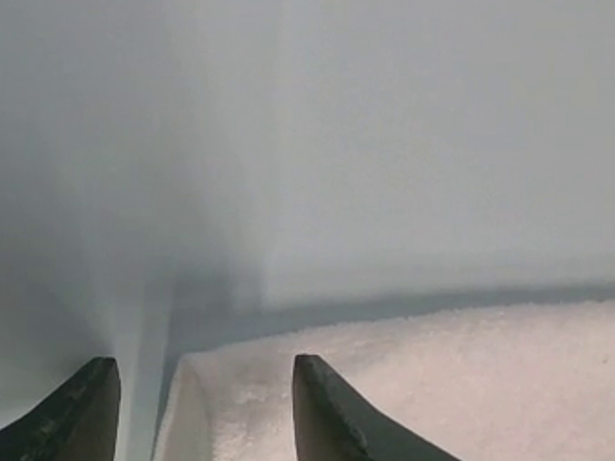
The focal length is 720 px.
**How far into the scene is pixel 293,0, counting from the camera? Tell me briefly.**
It's 14.2 centimeters away.

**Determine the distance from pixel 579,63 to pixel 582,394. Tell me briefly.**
approx 11.7 centimeters

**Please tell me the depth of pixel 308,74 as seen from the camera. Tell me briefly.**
The camera is 15.0 centimeters from pixel 308,74.

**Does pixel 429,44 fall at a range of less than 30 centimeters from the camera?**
Yes

